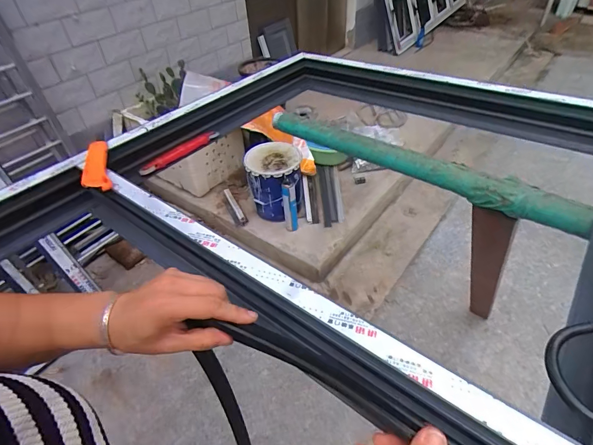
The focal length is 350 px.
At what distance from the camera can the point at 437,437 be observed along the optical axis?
272 millimetres

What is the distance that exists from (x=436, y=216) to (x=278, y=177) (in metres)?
1.004

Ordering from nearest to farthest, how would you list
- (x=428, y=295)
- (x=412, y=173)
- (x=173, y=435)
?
(x=412, y=173), (x=173, y=435), (x=428, y=295)

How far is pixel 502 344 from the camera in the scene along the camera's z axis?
1.501 meters

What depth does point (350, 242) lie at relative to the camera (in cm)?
188.3

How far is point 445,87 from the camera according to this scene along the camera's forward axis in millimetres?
760

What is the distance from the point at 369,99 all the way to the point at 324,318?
664 millimetres

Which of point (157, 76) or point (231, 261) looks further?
point (157, 76)

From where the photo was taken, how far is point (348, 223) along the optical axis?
193.9 centimetres

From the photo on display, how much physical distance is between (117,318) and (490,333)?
1602 mm

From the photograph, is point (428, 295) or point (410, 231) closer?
point (428, 295)

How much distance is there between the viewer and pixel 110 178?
1.816ft

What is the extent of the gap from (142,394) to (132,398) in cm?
4.2

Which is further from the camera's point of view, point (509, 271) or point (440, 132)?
point (440, 132)

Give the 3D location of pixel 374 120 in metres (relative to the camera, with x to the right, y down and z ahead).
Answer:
(0.605, -0.792, 2.751)

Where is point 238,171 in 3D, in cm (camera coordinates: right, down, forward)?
(-34.6, -30.5, 211.9)

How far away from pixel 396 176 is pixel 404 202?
0.204 m

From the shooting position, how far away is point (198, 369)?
1526 mm

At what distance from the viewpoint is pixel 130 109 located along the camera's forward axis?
2.282 metres

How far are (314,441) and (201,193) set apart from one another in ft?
4.640

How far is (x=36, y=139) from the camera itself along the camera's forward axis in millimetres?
1917

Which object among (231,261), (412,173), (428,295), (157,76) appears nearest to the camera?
(231,261)

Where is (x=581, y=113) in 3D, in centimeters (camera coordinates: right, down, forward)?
(52.8, -20.2, 65.3)
